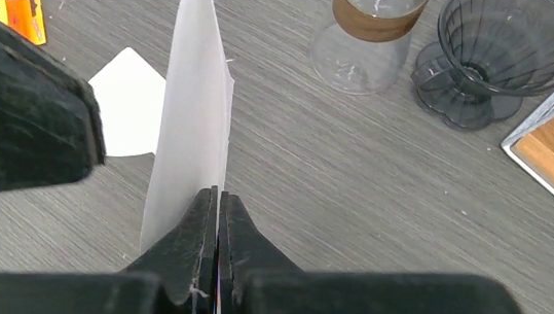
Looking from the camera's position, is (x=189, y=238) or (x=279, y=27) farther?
(x=279, y=27)

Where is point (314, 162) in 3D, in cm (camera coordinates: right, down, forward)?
(3.1, 0.4, 40.3)

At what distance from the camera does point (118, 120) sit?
1.334 ft

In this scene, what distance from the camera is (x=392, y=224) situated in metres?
0.39

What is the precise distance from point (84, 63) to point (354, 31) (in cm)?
26.3

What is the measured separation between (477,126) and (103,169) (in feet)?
1.10

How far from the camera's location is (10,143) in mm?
56

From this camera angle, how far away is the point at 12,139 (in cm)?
5.6

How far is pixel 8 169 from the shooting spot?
5.8 cm

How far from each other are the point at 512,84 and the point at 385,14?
0.14m

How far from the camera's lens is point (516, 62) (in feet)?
1.30

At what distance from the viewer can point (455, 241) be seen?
0.39m

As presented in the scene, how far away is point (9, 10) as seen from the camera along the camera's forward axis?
402 millimetres

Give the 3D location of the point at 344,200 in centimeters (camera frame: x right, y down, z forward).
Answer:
(5.7, 3.7, 39.3)

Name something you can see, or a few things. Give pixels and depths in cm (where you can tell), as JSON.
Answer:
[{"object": "brown band", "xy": [375, 26]}, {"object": "white paper coffee filter", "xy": [193, 109]}, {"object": "dark grey dripper", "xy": [497, 47], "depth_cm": 40.7}]

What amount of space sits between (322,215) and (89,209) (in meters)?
0.20

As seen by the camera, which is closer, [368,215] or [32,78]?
[32,78]
